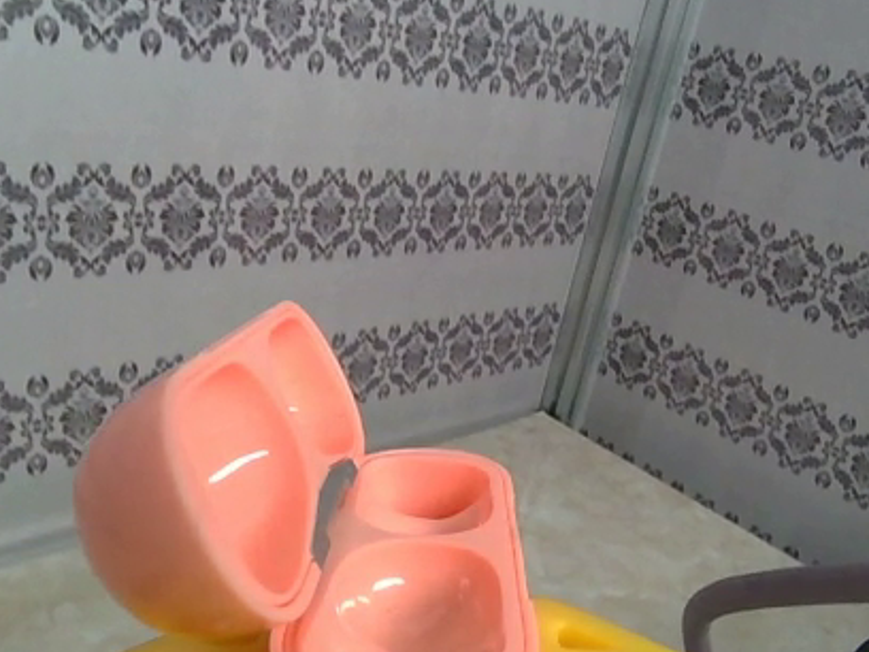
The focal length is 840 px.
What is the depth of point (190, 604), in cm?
6.1
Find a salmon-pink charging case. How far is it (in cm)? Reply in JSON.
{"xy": [405, 648], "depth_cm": 7.0}
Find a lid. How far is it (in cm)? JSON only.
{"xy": [203, 557], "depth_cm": 5.8}
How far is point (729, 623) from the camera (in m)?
0.58
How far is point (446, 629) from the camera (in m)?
0.07
